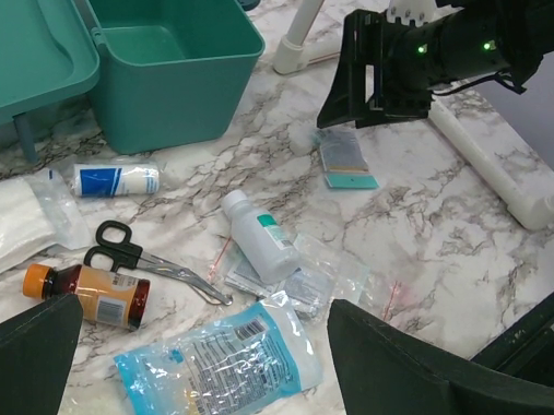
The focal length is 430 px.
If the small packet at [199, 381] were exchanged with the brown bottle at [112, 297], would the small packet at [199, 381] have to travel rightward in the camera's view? No
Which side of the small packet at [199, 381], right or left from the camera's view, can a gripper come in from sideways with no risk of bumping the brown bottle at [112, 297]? Right
